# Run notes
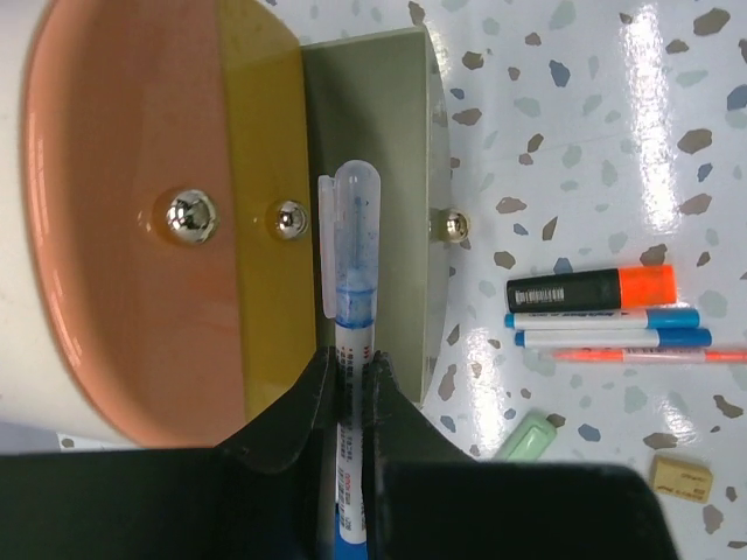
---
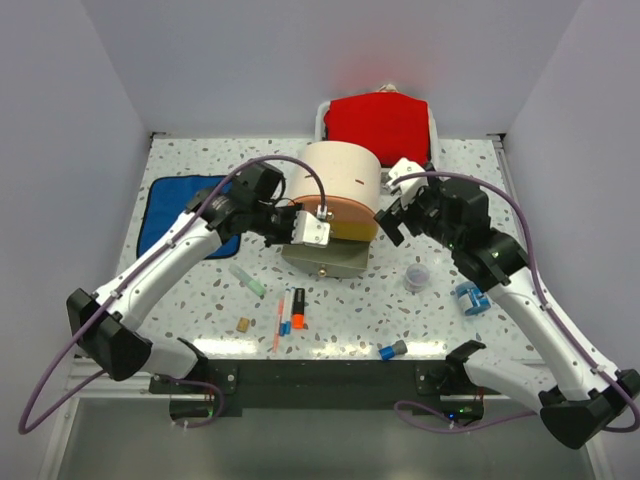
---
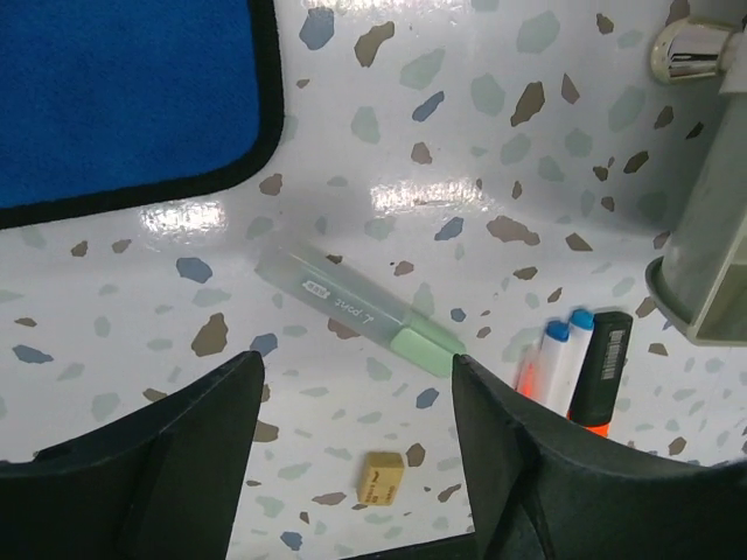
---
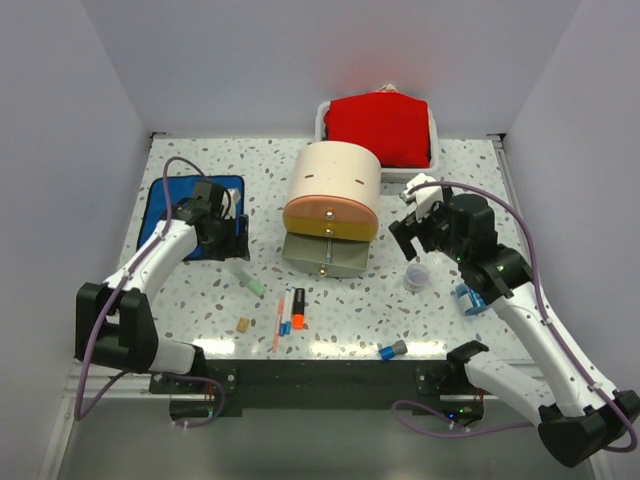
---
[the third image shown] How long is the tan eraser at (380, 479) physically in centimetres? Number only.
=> 3.4
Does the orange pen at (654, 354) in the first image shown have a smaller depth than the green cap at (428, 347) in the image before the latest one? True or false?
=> False
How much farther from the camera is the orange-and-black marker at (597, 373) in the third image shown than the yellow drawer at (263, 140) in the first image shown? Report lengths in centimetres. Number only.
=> 3.5
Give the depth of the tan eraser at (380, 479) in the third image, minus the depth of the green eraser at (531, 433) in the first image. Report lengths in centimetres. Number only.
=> -6.8
